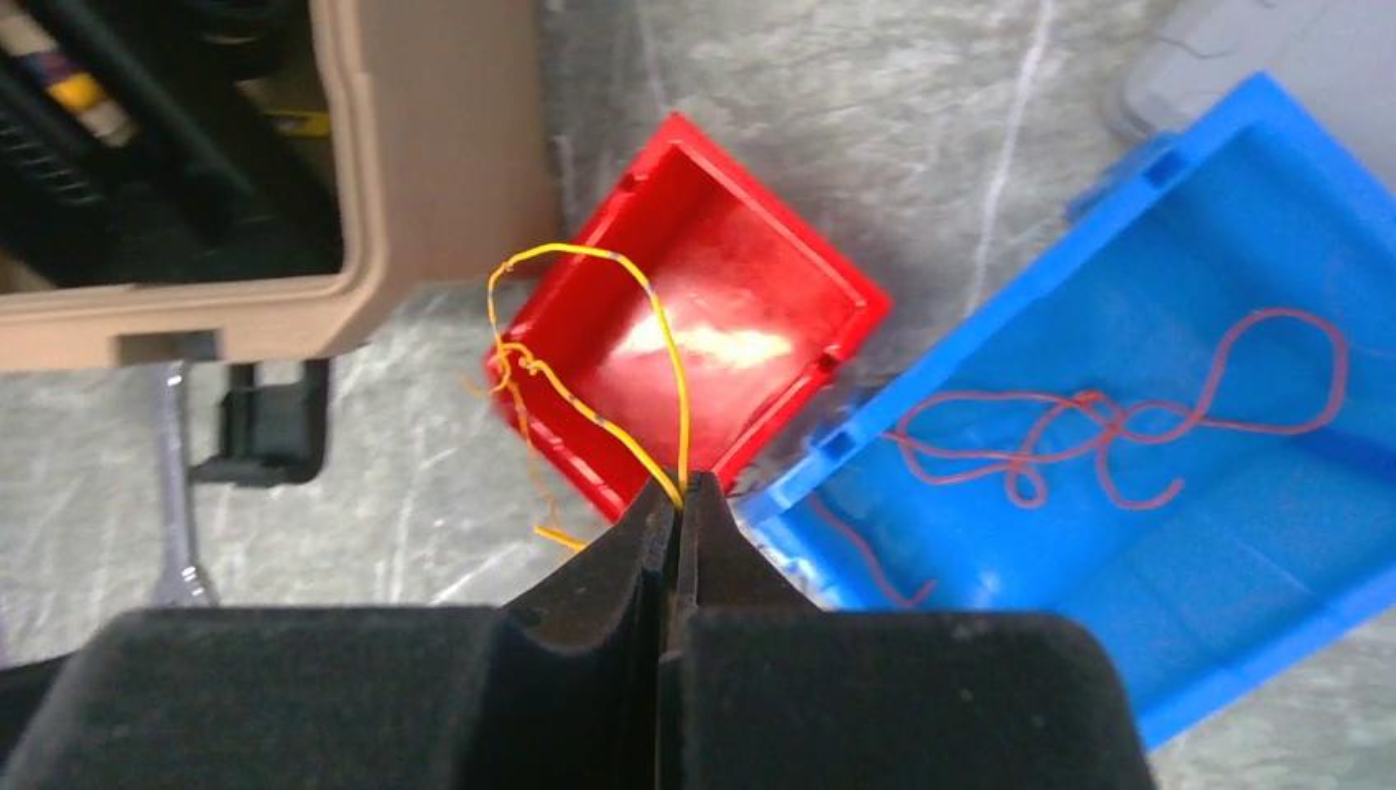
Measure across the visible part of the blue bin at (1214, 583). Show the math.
Physical span ≈ 14.9 cm
Edges: (1006, 288), (1321, 645)
Span in the image = √((1321 - 1006)² + (645 - 288)²) = 476 px
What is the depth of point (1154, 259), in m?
0.314
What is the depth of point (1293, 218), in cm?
23.3
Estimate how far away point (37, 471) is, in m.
0.520
